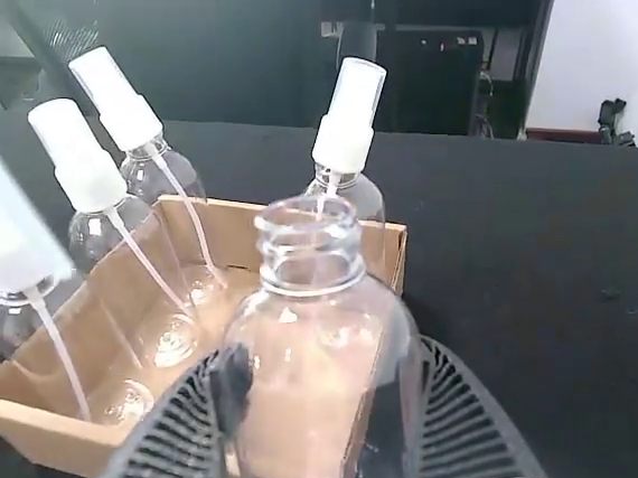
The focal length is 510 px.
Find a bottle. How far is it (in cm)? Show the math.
Position in the image: (329, 338)
Endpoints: (245, 366), (421, 366)
Size in pixels = 421 - 245 = 176 px
Physical size ≈ 3.8 cm
Depth = focal length × physical size / size in pixels = 510 × 3.8 / 176 = 11.0 cm
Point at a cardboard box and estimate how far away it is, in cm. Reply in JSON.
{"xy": [38, 405], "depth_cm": 22.7}
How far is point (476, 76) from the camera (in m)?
1.520
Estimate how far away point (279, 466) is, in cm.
10.8
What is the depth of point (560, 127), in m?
1.601
